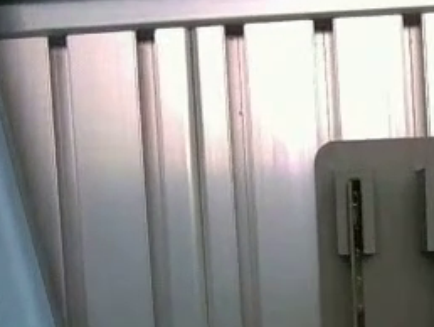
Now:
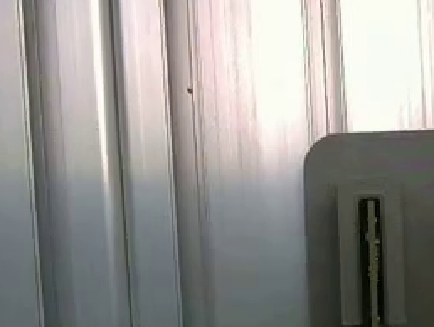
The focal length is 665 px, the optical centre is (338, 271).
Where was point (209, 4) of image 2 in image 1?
[254, 60]
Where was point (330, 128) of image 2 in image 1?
[331, 137]
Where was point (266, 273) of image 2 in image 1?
[291, 229]
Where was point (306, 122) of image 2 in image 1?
[316, 134]
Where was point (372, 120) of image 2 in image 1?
[357, 132]
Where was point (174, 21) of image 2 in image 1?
[232, 70]
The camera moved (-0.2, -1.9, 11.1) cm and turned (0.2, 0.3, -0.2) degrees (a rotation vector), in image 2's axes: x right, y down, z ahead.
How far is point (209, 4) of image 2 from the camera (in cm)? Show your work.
In image 1: (254, 60)
Lens distortion: small
Corrected for the turn = (254, 60) rotated by (-0.2, -0.3, 0.2) degrees = (251, 62)
Disparity in y = 62 - 4 = 58 px
Pixels from centre = 62 - 271 = -209 px
Depth = (focal length * move down - pixels from centre * move ahead) / disparity = (665 * (-1.9) - (-209) * 11.1) / 58 = (-1263.5 - (-2319.9)) / 58 = 1056.4 / 58 = 18.2 cm
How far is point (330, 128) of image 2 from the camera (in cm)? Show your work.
In image 1: (331, 137)
Lens distortion: small
Corrected for the turn = (331, 137) rotated by (-0.2, -0.3, 0.2) degrees = (328, 139)
Disparity in y = 139 - 128 = 11 px
Pixels from centre = 139 - 271 = -132 px
Depth = (focal length * move down - pixels from centre * move ahead) / disparity = (665 * (-1.9) - (-132) * 11.1) / 11 = (-1263.5 - (-1465.2)) / 11 = 201.7 / 11 = 18.3 cm
